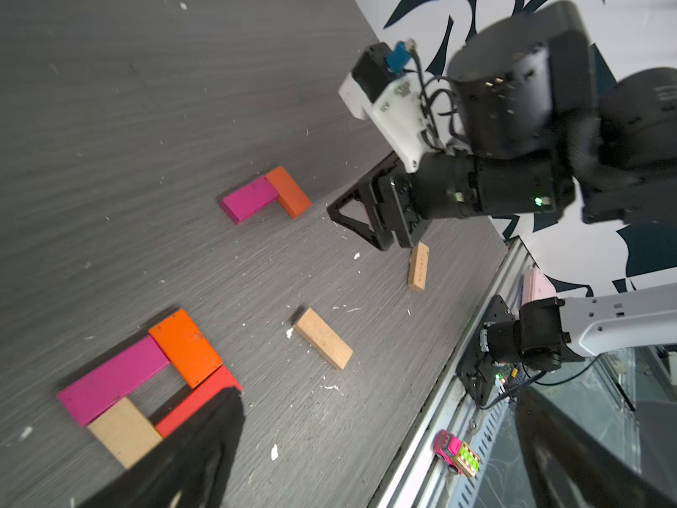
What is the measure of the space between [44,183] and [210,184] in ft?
0.415

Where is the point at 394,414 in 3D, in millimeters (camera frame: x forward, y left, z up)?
(363, -74, -191)

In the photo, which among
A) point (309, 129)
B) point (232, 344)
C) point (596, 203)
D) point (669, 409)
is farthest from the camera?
point (669, 409)

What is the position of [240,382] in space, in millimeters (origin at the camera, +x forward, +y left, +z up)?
(296, 93, -118)

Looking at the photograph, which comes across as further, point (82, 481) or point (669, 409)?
point (669, 409)

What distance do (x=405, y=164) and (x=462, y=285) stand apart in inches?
13.92

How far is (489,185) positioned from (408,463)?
0.337 metres

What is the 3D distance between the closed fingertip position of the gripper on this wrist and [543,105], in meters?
0.166

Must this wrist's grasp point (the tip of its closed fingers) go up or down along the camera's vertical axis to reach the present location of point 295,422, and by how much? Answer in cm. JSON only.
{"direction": "down", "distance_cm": 11.6}

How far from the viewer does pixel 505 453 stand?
42.6 centimetres

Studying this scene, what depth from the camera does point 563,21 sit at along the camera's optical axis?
0.385 ft

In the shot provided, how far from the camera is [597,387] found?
631 millimetres

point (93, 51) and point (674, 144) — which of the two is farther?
point (93, 51)

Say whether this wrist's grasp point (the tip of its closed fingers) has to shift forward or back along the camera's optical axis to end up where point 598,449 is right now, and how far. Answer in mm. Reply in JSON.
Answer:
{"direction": "back", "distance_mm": 35}

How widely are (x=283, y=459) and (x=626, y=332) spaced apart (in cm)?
40.4

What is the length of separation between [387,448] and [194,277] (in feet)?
0.939

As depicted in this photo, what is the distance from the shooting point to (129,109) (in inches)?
12.72

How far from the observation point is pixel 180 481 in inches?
2.98

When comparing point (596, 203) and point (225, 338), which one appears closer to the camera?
point (596, 203)

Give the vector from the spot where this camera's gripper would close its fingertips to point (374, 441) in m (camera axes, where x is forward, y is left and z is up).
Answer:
(0.245, -0.033, -0.161)

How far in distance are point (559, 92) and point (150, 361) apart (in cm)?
33.8

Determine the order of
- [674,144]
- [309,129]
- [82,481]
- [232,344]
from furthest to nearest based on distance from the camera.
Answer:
[309,129] → [232,344] → [82,481] → [674,144]

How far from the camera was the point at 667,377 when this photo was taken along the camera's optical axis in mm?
801

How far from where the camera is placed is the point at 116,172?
30.0 cm

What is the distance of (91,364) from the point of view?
9.91 inches

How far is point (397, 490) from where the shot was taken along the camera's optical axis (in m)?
0.335

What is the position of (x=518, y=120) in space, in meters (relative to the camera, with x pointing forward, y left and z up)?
(0.146, -0.102, 0.070)
